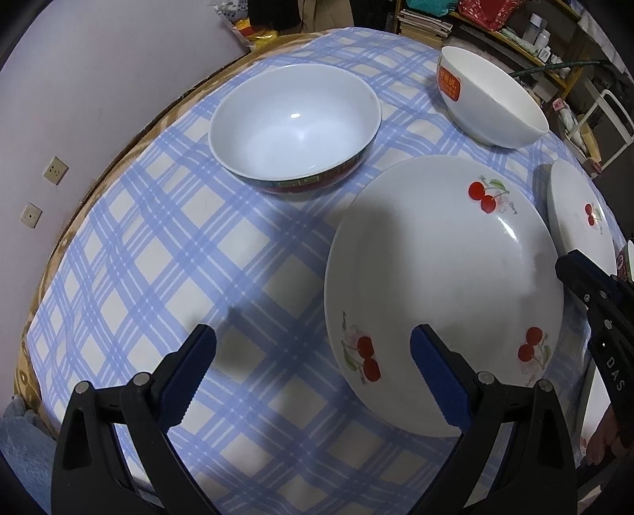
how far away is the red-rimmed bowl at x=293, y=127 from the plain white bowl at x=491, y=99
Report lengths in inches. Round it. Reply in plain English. Straight-line distance, the plain white bowl at x=491, y=99 to the red-rimmed bowl at x=293, y=127: 7 in.
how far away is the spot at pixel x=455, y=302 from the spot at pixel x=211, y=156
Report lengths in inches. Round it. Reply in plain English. Straight-line distance, the spot at pixel x=211, y=156 to the spot at pixel x=455, y=302: 9 in.
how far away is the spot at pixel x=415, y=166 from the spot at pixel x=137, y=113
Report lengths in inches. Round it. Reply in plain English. Straight-line distance, the spot at pixel x=137, y=113 to the spot at pixel x=415, y=166: 40 in.
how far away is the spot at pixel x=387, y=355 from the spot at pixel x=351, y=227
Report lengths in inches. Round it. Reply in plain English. Straight-line distance, the spot at pixel x=351, y=227 to the spot at pixel x=387, y=355: 3 in.
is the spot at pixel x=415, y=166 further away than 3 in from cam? Yes
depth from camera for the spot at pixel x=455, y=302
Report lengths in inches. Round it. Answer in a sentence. Along the camera's viewing axis, the spot at pixel x=455, y=302 is 6 in out.
